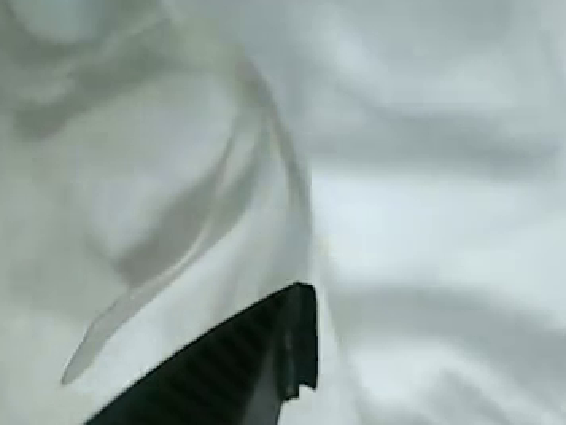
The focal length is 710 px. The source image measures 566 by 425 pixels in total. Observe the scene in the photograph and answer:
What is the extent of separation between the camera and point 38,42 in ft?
0.57

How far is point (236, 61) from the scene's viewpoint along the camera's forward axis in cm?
17.4

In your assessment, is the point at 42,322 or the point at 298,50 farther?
the point at 42,322

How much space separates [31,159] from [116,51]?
0.115 ft

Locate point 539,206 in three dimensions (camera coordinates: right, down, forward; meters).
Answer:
(0.067, -0.002, 0.182)

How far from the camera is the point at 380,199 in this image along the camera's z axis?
184 millimetres

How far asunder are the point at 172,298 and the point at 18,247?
0.134ft

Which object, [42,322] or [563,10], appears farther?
[42,322]

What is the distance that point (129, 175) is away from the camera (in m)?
0.18

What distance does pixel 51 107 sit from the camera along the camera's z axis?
17.9 centimetres

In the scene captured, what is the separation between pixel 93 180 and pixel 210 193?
0.03 meters

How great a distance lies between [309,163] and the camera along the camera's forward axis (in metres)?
0.18

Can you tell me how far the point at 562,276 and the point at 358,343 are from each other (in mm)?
59

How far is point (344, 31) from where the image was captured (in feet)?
0.56

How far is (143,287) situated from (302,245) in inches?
1.72

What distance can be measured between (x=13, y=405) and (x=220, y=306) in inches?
2.58

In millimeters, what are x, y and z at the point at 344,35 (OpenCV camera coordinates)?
(15, -42, 170)

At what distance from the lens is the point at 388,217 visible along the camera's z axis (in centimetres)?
18.5

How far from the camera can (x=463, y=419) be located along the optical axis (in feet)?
0.67

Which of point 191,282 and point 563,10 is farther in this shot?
point 191,282

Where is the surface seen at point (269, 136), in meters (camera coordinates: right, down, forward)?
(-0.003, -0.019, 0.179)
